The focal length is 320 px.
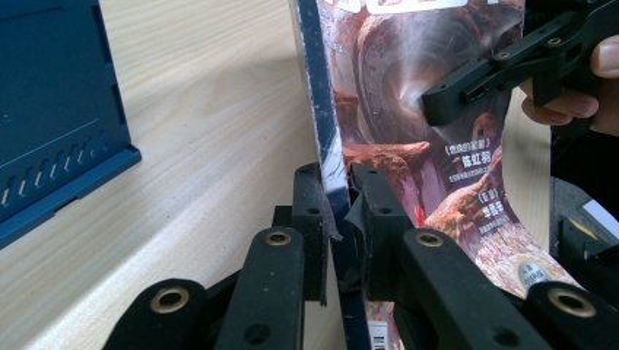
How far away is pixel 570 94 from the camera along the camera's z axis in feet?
0.681

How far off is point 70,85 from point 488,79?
0.201 m

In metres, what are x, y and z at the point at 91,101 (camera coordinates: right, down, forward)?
(-0.096, -0.033, 0.139)

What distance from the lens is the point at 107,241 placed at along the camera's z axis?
5.71 inches

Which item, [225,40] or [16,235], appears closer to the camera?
[16,235]

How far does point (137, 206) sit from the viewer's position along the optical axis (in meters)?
0.159

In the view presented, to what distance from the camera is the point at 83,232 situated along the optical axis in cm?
14.5

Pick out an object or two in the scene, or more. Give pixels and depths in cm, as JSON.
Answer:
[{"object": "magazine", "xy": [409, 95], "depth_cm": 18.1}]

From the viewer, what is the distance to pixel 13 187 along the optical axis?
0.129 metres

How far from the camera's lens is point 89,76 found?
0.434 feet

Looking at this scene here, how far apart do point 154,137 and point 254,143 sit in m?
0.060

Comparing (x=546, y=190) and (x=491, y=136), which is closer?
(x=491, y=136)

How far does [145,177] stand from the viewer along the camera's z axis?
171mm

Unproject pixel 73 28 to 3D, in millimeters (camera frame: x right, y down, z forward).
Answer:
(-87, -54, 116)

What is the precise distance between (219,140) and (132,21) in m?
0.150

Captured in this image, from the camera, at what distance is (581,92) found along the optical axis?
0.208m

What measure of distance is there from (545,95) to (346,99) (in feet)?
0.411

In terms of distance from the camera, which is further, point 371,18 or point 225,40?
point 225,40
